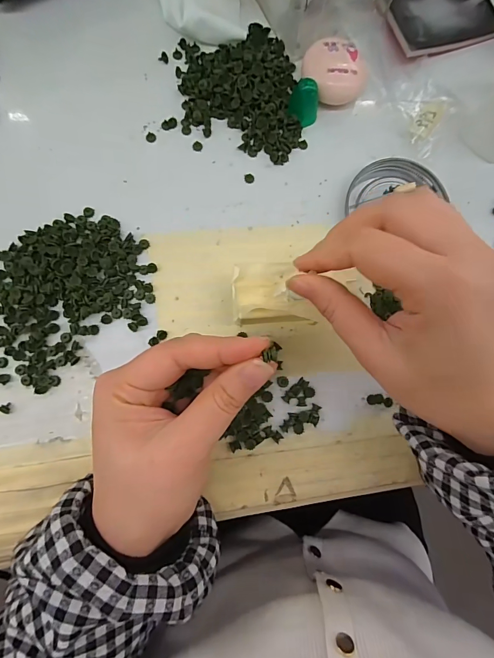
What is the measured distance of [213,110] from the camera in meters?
0.266

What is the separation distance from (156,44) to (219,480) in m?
0.325

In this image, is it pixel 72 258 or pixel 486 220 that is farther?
pixel 486 220

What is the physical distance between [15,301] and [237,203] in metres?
0.165

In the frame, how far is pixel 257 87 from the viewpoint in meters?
0.260

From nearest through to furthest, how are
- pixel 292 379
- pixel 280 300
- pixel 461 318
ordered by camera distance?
pixel 461 318 < pixel 280 300 < pixel 292 379

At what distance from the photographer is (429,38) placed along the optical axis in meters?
0.273

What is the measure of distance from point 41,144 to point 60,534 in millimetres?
251

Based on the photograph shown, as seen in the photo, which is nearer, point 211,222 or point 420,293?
point 420,293

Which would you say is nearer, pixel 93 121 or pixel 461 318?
pixel 461 318

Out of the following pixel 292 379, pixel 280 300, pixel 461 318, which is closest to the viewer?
pixel 461 318

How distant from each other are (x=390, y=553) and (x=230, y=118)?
0.408 m

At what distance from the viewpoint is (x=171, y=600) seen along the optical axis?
169 mm

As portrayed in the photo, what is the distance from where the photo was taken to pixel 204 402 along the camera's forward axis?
172 millimetres

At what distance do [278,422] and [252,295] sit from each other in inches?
3.55

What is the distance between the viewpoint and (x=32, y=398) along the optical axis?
24.0cm

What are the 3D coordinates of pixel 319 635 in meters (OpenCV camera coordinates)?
(0.042, 0.178, 0.208)

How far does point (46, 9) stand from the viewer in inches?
10.68

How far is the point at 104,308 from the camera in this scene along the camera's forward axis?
246 mm

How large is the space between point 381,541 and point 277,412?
0.215 metres

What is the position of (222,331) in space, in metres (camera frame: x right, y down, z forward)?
(-0.017, 0.002, 0.253)

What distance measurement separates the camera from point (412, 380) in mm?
155

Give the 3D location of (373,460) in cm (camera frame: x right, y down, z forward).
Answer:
(8.9, 9.2, 24.8)
